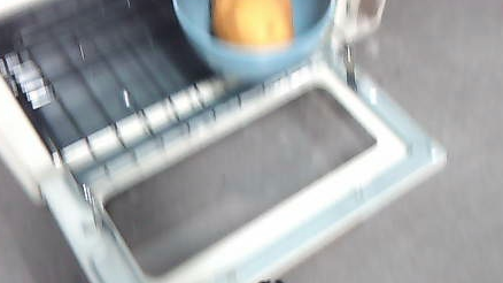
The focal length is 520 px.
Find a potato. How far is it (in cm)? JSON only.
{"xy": [252, 0], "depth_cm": 40.0}
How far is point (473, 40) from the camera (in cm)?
55.4
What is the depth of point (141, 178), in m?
0.466
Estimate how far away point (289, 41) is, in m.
0.414
